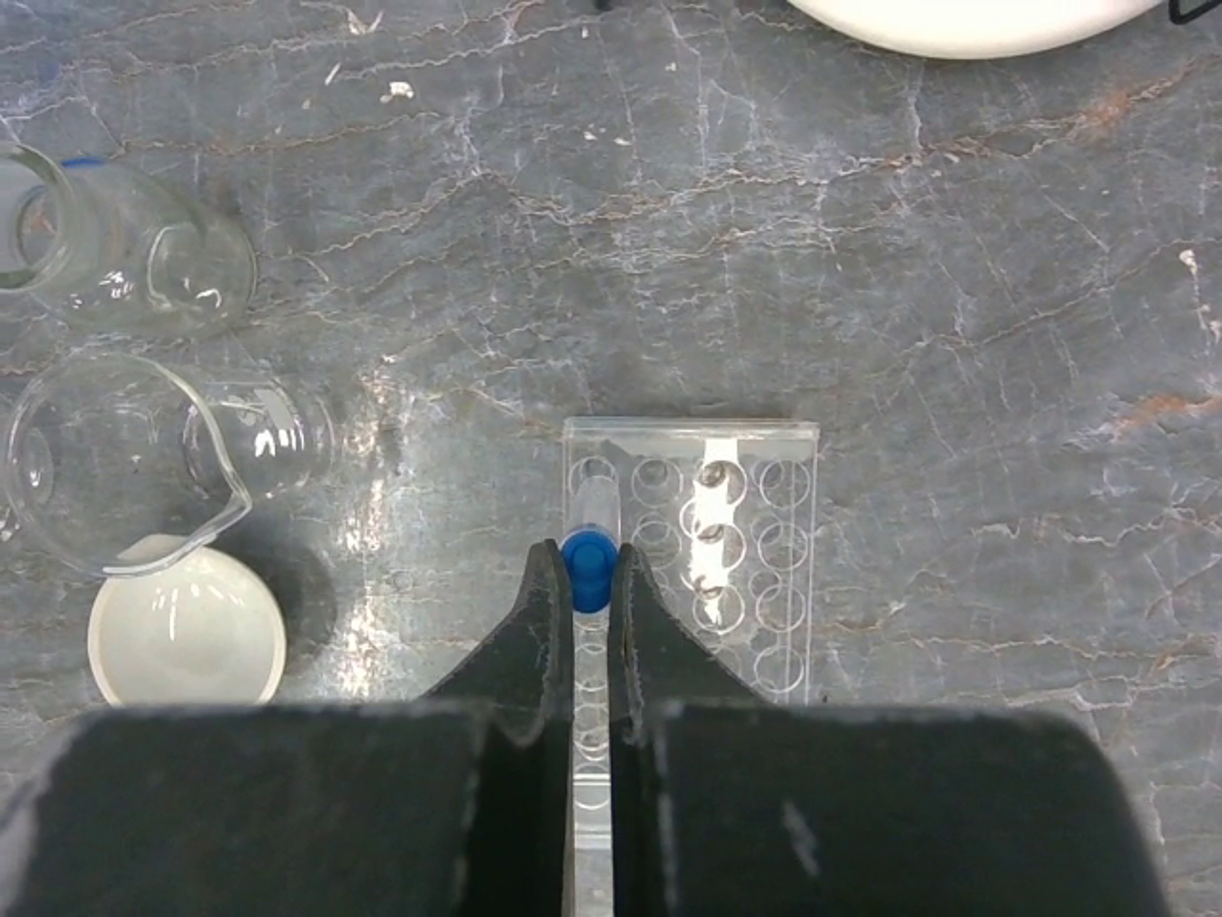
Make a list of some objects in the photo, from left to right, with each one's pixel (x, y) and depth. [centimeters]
- glass beaker: [105, 245]; 18.5 cm
- glass beaker: [115, 465]; 25.6 cm
- small white bowl: [203, 629]; 24.6 cm

